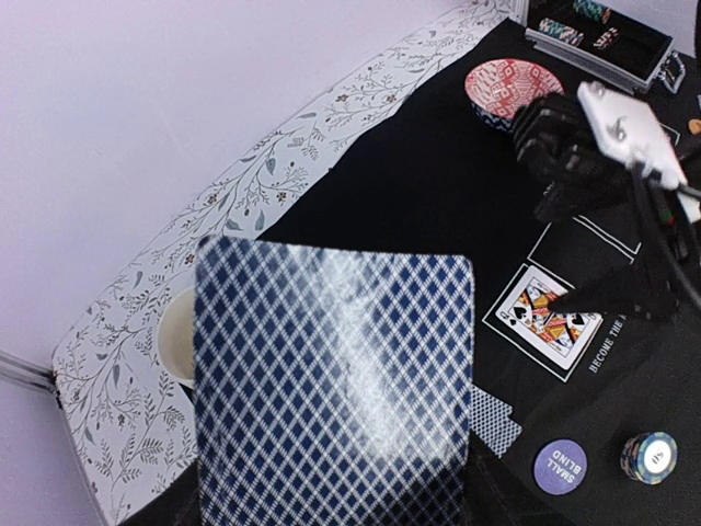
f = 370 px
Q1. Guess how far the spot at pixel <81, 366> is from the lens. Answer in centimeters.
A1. 41.8 cm.

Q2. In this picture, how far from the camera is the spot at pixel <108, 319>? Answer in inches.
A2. 17.4 in.

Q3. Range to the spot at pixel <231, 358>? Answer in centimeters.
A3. 6.9 cm.

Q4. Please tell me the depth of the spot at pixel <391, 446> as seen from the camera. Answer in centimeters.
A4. 7.3 cm.

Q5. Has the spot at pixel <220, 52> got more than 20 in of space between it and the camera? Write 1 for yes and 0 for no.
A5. 0

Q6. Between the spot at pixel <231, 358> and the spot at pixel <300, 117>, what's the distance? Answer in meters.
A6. 0.507 m.

